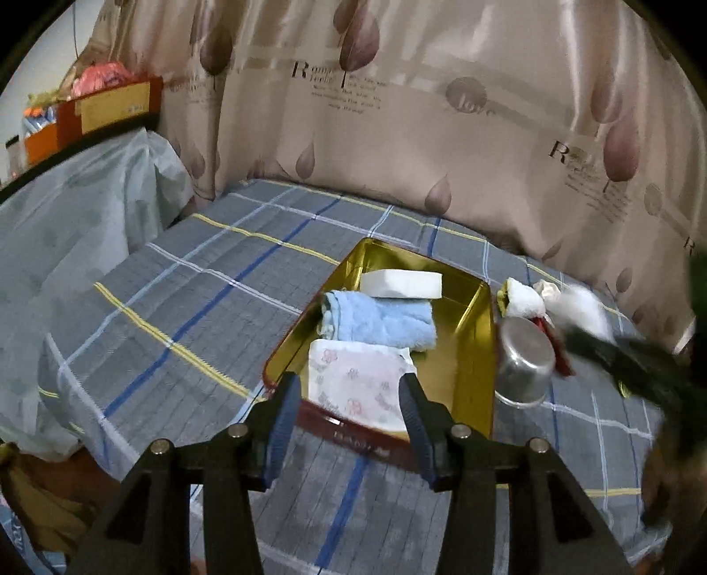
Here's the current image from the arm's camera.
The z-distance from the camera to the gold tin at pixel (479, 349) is 25.3 centimeters.
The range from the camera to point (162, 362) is 21.1 centimeters.
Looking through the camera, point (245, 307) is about 28.3 centimeters away.
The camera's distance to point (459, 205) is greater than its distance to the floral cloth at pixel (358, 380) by 26.6 centimeters.
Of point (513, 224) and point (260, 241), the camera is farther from point (513, 224).
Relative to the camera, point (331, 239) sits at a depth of 41.3 centimeters.
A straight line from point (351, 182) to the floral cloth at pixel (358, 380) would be 44.0 centimeters long.
